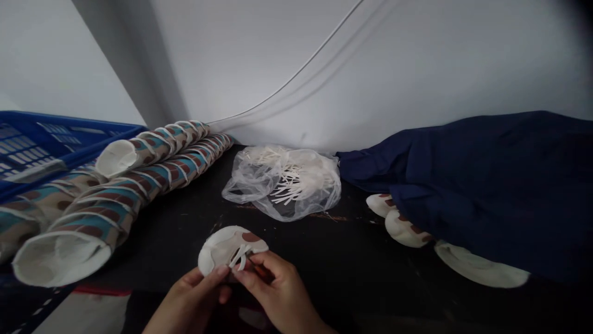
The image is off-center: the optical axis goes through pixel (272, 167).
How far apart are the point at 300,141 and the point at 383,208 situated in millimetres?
420

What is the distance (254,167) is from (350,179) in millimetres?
344

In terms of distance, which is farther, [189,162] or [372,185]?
[372,185]

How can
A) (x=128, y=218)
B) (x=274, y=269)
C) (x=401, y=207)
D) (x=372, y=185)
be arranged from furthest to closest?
(x=372, y=185) > (x=401, y=207) > (x=128, y=218) > (x=274, y=269)

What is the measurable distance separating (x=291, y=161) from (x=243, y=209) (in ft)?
0.841

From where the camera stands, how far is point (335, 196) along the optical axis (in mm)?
396

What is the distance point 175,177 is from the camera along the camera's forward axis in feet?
1.246

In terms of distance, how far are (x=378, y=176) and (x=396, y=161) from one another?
81 millimetres

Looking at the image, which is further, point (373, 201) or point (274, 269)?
point (373, 201)

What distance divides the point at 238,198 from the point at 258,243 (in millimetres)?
172

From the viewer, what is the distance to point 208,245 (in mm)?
213

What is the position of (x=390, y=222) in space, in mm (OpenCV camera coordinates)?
(276, 171, 343)

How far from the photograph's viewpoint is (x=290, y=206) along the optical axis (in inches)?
15.49

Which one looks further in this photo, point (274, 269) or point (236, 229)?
point (236, 229)

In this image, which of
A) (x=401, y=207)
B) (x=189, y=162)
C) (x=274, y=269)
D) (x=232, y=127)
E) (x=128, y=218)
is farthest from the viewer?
(x=232, y=127)

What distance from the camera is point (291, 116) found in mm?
557

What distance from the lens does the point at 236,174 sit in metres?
0.446

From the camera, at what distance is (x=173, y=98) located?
53.7 centimetres

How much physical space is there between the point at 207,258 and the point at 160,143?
36.2cm

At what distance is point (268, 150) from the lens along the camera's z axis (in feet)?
1.837

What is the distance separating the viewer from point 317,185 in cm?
45.2

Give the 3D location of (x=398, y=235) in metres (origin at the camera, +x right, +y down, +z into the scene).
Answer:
(0.290, 0.207, 0.338)

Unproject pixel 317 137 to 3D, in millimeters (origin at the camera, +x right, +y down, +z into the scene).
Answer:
(191, -171, 621)
